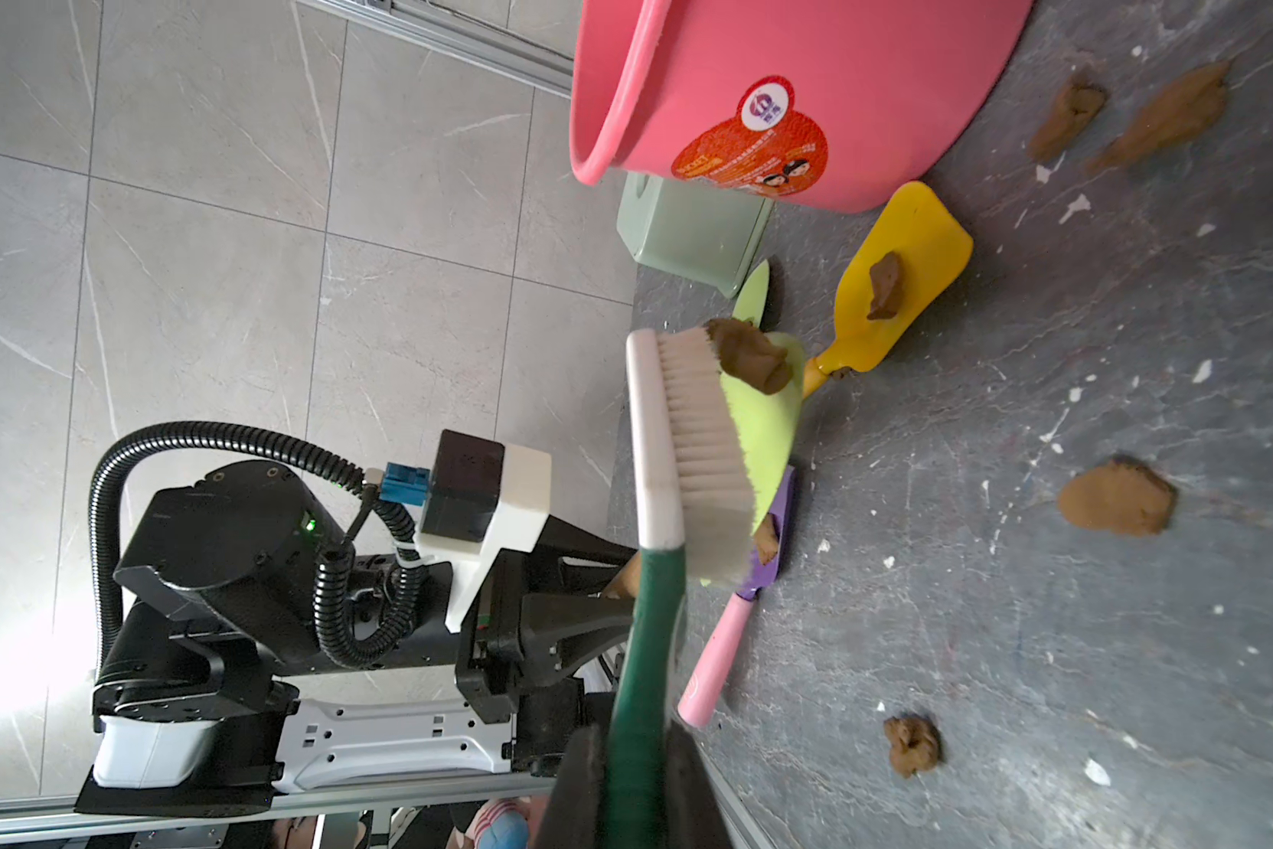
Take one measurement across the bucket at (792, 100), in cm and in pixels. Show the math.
Physical size: about 23.3 cm
Edges: (572, 106), (980, 106)
Size in the image = 980 - 572 = 408 px
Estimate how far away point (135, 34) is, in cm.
63.1
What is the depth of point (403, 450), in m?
0.75
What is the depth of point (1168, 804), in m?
0.17
